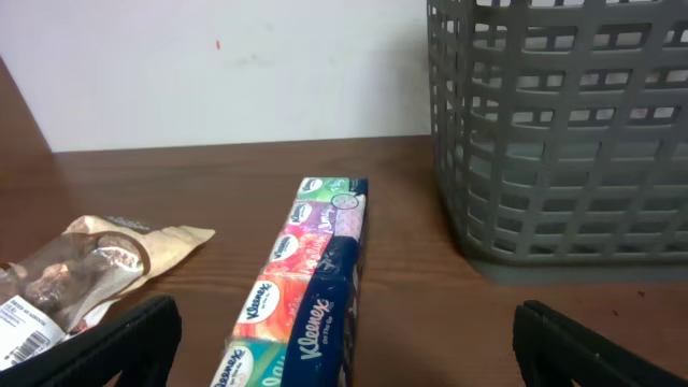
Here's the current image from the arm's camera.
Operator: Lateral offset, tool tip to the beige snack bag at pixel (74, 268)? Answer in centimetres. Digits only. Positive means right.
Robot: -24.5
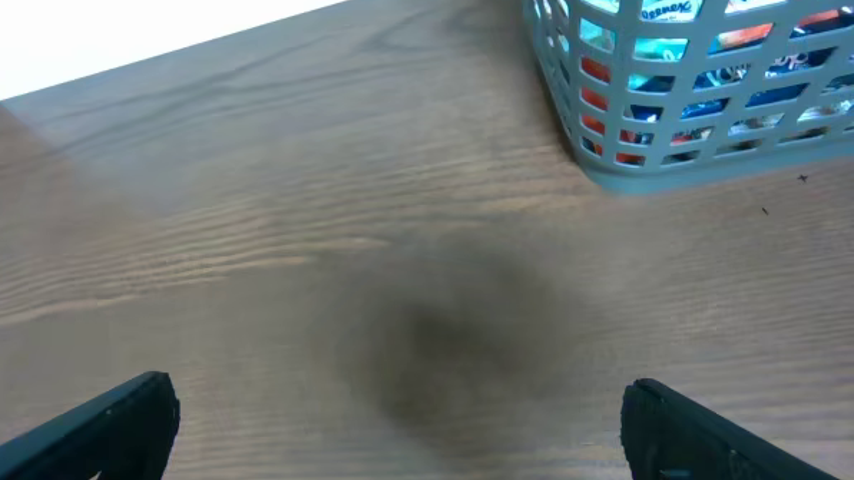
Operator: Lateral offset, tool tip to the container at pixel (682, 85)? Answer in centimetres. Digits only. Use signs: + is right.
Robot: +14.0
